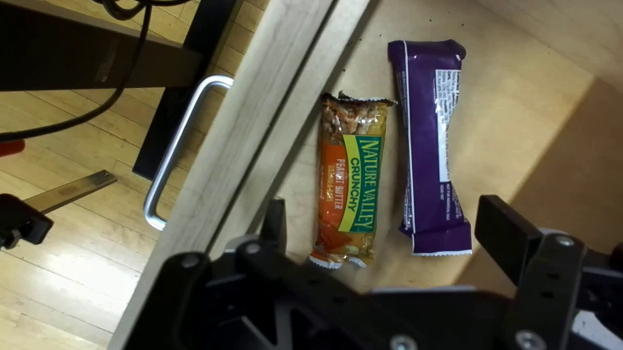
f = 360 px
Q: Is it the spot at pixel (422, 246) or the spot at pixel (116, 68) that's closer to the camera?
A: The spot at pixel (422, 246).
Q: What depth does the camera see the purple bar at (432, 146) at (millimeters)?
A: 222 millimetres.
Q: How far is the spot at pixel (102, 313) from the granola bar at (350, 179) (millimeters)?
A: 1168 millimetres.
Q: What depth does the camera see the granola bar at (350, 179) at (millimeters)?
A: 233 millimetres.
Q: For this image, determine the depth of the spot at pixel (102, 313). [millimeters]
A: 1087 millimetres.
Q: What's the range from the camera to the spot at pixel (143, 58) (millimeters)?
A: 548 millimetres.
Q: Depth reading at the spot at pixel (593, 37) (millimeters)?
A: 199 millimetres.
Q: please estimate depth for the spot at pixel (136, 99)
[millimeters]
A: 933 millimetres.
